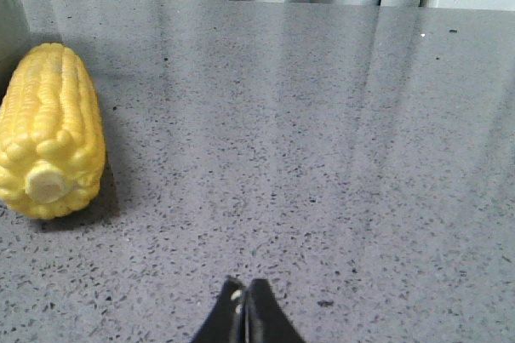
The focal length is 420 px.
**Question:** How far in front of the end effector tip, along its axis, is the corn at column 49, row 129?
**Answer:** 7.6 centimeters

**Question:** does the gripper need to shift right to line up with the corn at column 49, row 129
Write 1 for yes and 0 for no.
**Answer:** 0

